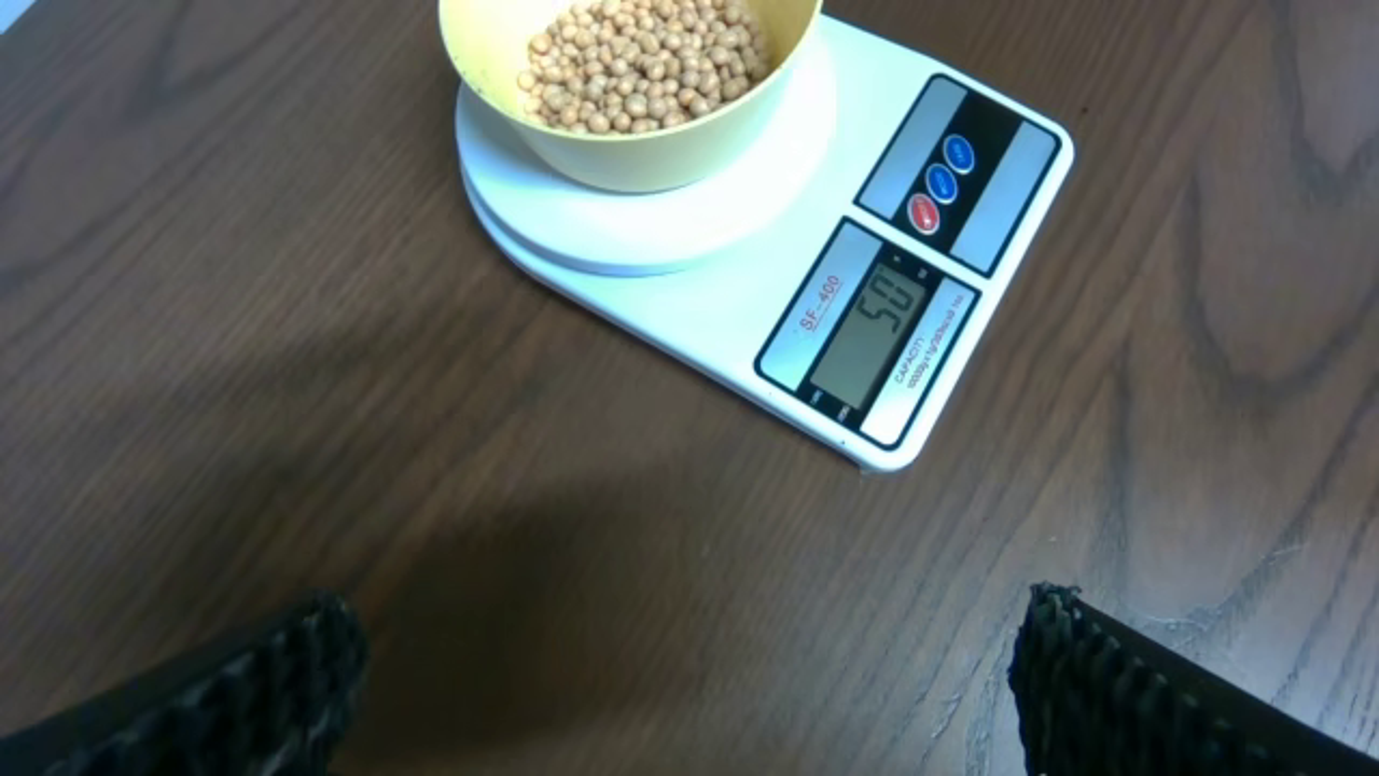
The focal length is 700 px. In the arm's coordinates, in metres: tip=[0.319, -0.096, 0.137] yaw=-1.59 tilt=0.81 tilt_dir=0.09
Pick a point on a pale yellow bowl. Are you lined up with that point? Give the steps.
Pale yellow bowl: at (662, 160)
Where the gripper would land if lowered vertically: (737, 642)
Offset right in the picture ≈ -0.019 m
Offset up in the picture ≈ 0.138 m
Picture right, in the arm's axes = (cos(yaw), sin(yaw)) = (cos(-1.59), sin(-1.59)) = (-0.019, -1.000)
Picture up, in the arm's axes = (-sin(yaw), cos(yaw)) = (1.000, -0.019)
Move = offset right * picture right + offset up * picture up = -0.019 * (-0.019, -1.000) + 0.138 * (1.000, -0.019) = (0.138, 0.016) m
New position = tip + move = (0.319, -0.096) + (0.138, 0.016) = (0.457, -0.080) m
Length of the move = sqrt(0.138^2 + 0.016^2) = 0.139 m
Lined up (within 0.02 m)? 0.139 >= 0.02, so no
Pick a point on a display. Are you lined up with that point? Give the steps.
Display: at (888, 302)
Where the gripper would land if lowered vertically: (737, 642)
Offset right in the picture ≈ 0.055 m
Offset up in the picture ≈ 0.111 m
Picture right, in the arm's axes = (cos(yaw), sin(yaw)) = (cos(-1.59), sin(-1.59)) = (-0.019, -1.000)
Picture up, in the arm's axes = (-sin(yaw), cos(yaw)) = (1.000, -0.019)
Move = offset right * picture right + offset up * picture up = 0.055 * (-0.019, -1.000) + 0.111 * (1.000, -0.019) = (0.110, -0.057) m
New position = tip + move = (0.319, -0.096) + (0.110, -0.057) = (0.429, -0.153) m
Length of the move = sqrt(0.110^2 + (-0.057)^2) = 0.124 m
Lined up (within 0.02 m)? 0.124 >= 0.02, so no
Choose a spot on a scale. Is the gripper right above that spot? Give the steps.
Scale: at (811, 272)
Where the gripper would land if lowered vertically: (737, 642)
Offset right in the picture ≈ 0.029 m
Offset up in the picture ≈ 0.123 m
Picture right, in the arm's axes = (cos(yaw), sin(yaw)) = (cos(-1.59), sin(-1.59)) = (-0.019, -1.000)
Picture up, in the arm's axes = (-sin(yaw), cos(yaw)) = (1.000, -0.019)
Move = offset right * picture right + offset up * picture up = 0.029 * (-0.019, -1.000) + 0.123 * (1.000, -0.019) = (0.122, -0.031) m
New position = tip + move = (0.319, -0.096) + (0.122, -0.031) = (0.441, -0.127) m
Length of the move = sqrt(0.122^2 + (-0.031)^2) = 0.126 m
Lined up (within 0.02 m)? 0.126 >= 0.02, so no
